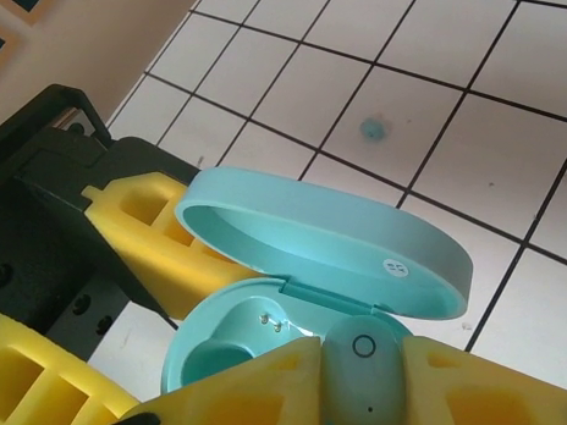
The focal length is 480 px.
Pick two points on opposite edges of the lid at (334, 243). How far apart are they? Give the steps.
Actual size ≈ 5.5 cm
Opposite edges: (179, 203), (469, 279)
Size in the image = √((469 - 179)² + (279 - 203)²) = 300 px
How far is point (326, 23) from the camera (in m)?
0.510
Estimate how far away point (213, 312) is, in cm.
10.6
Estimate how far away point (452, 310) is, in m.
0.092
